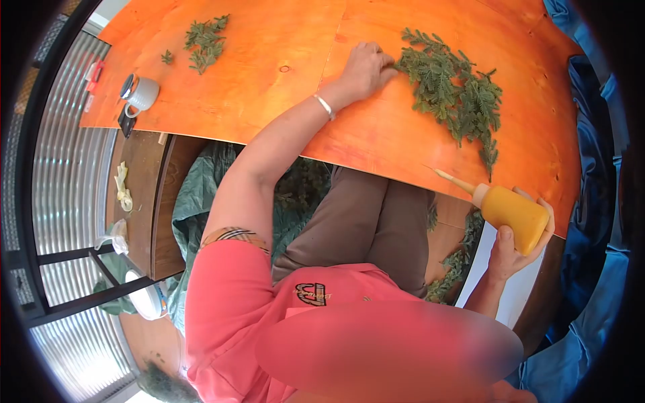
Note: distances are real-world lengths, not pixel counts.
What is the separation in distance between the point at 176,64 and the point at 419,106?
0.668 metres

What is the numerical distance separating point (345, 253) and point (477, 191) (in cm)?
28.1

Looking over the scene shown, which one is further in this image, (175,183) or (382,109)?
(175,183)

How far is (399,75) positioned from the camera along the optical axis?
0.325 m

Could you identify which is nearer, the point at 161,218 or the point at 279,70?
the point at 279,70

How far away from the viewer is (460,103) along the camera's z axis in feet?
0.930

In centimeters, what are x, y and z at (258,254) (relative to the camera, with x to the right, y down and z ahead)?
(-6.6, 6.2, 21.2)

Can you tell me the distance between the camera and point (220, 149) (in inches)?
21.74

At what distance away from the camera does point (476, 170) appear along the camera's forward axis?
0.303 metres

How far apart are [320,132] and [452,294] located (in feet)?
2.901

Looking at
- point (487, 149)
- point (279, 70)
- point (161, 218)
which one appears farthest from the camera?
point (161, 218)

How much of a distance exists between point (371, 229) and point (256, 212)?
24.5cm

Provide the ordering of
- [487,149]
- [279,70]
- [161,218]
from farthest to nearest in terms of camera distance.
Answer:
[161,218]
[279,70]
[487,149]

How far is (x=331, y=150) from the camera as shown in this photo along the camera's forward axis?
0.342 metres

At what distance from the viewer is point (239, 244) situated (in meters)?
0.201

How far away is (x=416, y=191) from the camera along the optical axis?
1.204 ft

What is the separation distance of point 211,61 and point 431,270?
109.5 centimetres

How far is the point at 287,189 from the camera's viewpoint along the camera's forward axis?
76.1 centimetres

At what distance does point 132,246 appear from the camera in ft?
1.519

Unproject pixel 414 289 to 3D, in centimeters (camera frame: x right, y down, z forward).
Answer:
(20.2, 19.7, 37.6)

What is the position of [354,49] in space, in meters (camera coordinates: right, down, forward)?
(0.062, -0.262, 0.298)

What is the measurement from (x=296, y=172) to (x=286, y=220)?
201 mm

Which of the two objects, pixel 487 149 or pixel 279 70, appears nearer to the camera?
pixel 487 149
